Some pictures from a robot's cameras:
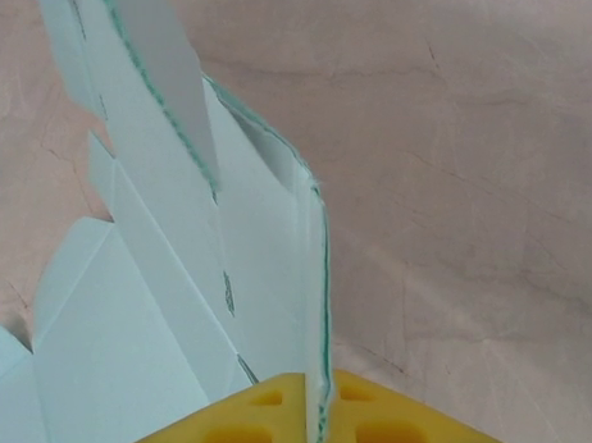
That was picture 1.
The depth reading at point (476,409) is 248 mm.
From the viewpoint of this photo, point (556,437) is 236 mm away.
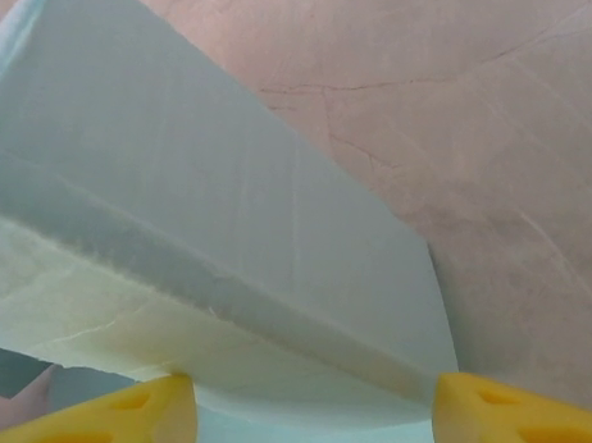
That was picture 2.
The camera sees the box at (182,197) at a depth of 69 mm.
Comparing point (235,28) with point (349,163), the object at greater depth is point (235,28).
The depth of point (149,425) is 73 mm.
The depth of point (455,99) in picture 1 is 311 mm.
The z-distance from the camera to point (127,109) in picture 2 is 67 mm.
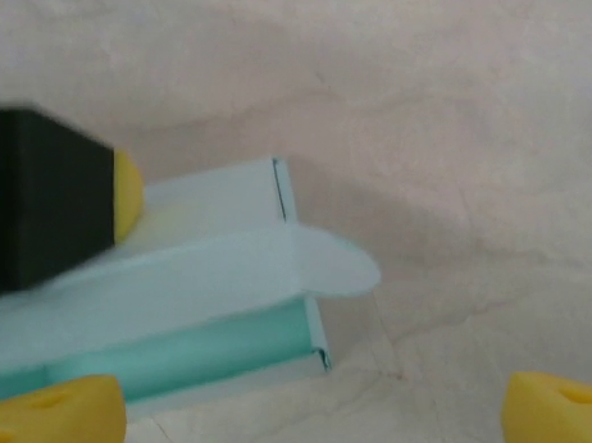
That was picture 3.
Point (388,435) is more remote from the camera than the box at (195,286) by 82 mm.
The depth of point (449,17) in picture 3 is 353 mm.
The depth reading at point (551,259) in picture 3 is 261 mm.
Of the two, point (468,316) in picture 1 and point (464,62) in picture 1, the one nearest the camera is point (468,316) in picture 1.
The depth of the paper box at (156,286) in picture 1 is 269 mm.
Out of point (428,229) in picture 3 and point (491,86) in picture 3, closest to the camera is point (428,229) in picture 3.
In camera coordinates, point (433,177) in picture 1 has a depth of 296 mm.
